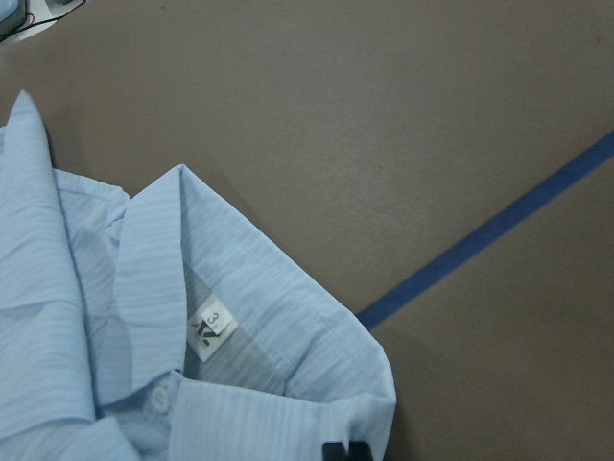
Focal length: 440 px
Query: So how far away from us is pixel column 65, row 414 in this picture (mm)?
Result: 199 mm
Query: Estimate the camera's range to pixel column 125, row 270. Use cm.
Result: 23.9 cm
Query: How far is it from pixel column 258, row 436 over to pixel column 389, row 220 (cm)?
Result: 11.9 cm
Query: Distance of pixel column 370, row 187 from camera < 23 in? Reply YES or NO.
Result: YES
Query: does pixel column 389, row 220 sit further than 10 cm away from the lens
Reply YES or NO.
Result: YES
